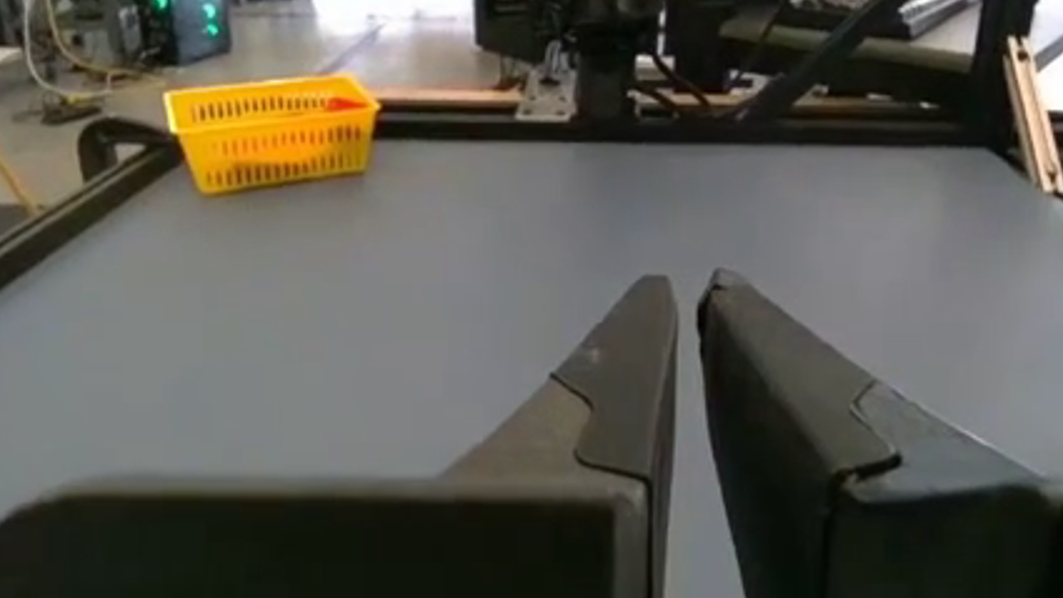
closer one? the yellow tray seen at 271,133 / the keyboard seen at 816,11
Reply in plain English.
Between the yellow tray seen at 271,133 and the keyboard seen at 816,11, the lens is nearest to the yellow tray.
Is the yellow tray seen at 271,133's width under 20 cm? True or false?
true
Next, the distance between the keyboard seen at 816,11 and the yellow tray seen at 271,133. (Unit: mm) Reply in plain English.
distance from the keyboard seen at 816,11 to the yellow tray seen at 271,133 is roughly 589 mm
